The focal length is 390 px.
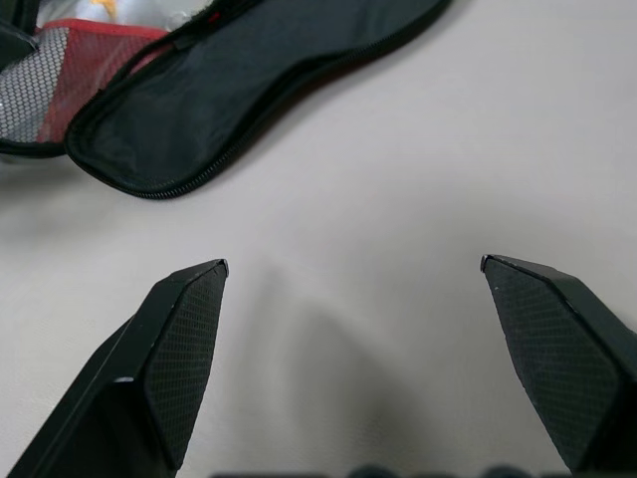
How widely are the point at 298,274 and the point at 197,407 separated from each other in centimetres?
6.6

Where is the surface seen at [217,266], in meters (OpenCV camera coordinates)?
(-0.023, 0.007, 0.096)

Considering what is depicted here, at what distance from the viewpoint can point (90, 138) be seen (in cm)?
21.8

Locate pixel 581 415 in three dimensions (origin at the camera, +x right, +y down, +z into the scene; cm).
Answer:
(4.5, 2.9, 6.5)

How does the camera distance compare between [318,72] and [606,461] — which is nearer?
[606,461]

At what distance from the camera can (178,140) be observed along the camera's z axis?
20.0cm

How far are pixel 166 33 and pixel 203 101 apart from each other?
0.292ft

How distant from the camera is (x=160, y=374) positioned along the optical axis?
6.3 cm

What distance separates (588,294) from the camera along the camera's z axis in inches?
2.87

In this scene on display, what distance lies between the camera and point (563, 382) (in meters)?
0.069

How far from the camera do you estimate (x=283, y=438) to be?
0.108 metres

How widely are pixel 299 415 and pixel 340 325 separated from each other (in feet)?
0.096

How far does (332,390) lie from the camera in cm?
11.3

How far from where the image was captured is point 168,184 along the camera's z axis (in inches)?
7.18

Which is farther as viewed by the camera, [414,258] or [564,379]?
[414,258]

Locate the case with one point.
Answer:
[230, 89]

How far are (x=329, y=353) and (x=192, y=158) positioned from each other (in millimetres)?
118

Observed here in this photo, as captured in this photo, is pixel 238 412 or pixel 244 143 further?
pixel 244 143
